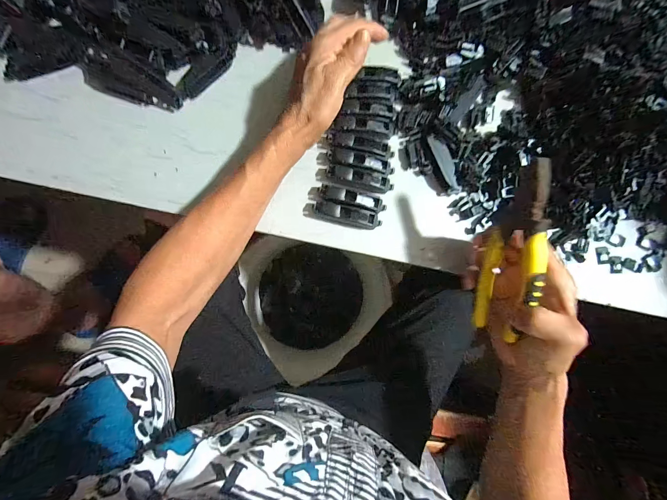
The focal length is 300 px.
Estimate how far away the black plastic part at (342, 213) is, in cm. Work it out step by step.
Opposite edges: (305, 207), (380, 222)
True span ≈ 8.3 cm
Span in pixels = √((380 - 305)² + (222 - 207)²) = 76 px
Depth = focal length · true span / span in pixels = 300 · 8.3 / 76 = 32.8 cm
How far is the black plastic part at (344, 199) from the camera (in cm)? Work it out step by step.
Opposite edges: (315, 191), (384, 205)
True span ≈ 7.7 cm
Span in pixels = √((384 - 315)² + (205 - 191)²) = 70 px
Depth = focal length · true span / span in pixels = 300 · 7.7 / 70 = 33.0 cm
